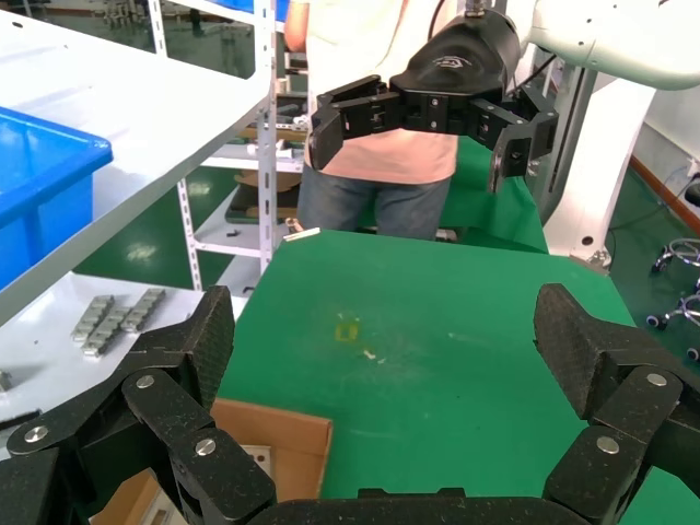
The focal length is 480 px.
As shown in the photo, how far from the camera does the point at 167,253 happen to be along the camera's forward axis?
2.274 meters

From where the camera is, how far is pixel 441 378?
622 millimetres

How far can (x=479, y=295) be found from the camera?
2.564 feet

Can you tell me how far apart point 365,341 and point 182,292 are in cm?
45.4

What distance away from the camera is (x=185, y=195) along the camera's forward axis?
5.494 ft

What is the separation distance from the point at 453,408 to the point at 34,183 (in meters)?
0.489

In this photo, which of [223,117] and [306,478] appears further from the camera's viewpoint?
[223,117]

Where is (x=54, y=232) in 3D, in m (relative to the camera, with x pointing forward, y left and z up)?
(0.336, 0.210, 0.021)

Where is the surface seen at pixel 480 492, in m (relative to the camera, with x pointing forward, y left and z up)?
(0.489, -0.136, -0.239)

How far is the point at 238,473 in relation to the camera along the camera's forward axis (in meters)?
0.081

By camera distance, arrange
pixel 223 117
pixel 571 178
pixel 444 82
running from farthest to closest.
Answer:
pixel 571 178
pixel 223 117
pixel 444 82

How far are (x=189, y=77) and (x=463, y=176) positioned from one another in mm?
854

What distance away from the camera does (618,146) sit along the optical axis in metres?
1.722

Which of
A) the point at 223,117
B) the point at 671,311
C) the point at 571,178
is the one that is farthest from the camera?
the point at 671,311

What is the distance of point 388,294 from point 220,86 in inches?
16.17

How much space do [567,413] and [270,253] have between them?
0.564 meters

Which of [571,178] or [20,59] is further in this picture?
[571,178]

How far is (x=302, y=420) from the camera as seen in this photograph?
495 millimetres

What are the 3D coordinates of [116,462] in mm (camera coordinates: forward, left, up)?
(100, 50, -43)

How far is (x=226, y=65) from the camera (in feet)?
13.548

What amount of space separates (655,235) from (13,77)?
3160 mm

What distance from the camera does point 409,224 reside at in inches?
44.36

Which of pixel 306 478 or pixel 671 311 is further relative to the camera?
pixel 671 311
